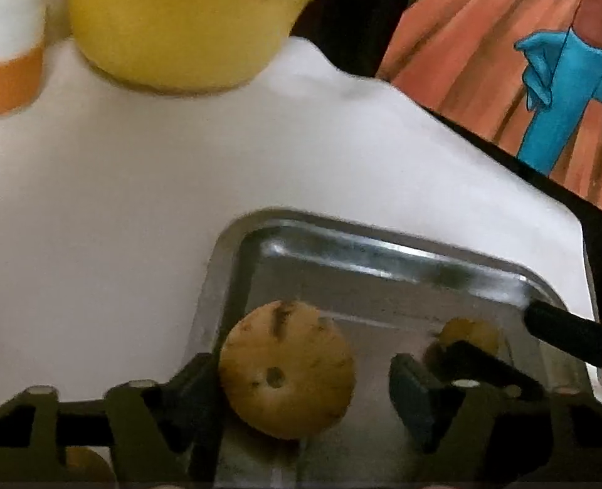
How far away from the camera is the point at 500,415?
0.08 metres

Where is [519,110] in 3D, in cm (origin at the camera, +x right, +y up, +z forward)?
(31.7, 19.5, 60.3)

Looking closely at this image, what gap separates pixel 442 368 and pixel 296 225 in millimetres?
104

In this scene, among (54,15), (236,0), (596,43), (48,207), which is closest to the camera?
(48,207)

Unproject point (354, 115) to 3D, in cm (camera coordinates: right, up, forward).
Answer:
(4.4, 10.8, 37.5)

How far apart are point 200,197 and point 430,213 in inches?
6.20

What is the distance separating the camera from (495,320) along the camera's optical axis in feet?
0.81

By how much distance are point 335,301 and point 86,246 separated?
12.5cm

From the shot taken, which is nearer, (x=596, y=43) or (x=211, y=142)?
(x=211, y=142)

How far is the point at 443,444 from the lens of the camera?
74 mm

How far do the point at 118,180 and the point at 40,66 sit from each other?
11.0cm

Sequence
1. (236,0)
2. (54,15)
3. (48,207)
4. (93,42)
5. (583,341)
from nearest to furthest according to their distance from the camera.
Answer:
1. (583,341)
2. (48,207)
3. (236,0)
4. (93,42)
5. (54,15)

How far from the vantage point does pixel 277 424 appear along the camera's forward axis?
0.506 ft

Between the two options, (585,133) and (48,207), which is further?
(585,133)

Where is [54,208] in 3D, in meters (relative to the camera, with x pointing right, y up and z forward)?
(-0.127, 0.019, 0.217)

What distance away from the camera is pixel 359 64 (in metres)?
0.65

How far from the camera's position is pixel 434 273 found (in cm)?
25.2

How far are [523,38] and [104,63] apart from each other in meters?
0.53

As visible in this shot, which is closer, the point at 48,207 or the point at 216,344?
the point at 216,344

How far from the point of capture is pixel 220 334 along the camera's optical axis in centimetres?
18.9

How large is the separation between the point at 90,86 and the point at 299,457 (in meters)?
0.28

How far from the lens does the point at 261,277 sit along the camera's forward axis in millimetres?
226

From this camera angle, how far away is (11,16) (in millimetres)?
202
